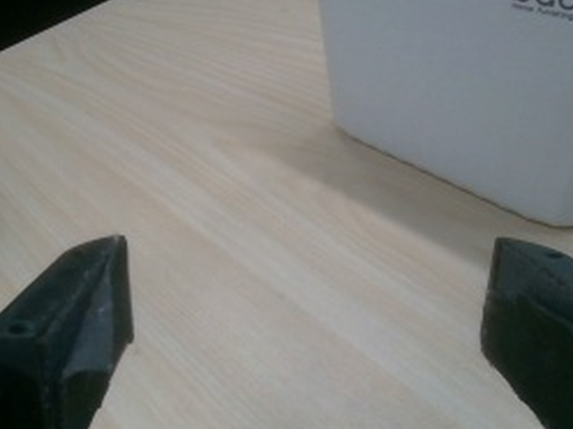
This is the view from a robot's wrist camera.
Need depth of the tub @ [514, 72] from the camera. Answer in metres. That's 0.182 m.
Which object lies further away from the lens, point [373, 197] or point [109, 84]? Probably point [109, 84].
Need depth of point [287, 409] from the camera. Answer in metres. Maybe 0.177 m.
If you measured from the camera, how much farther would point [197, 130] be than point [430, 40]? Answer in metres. It's 0.108 m farther away.
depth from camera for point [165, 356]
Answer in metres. I'd say 0.199 m.
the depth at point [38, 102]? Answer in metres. That's 0.366 m.
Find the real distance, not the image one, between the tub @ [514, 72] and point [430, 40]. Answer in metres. It comes to 0.035 m.
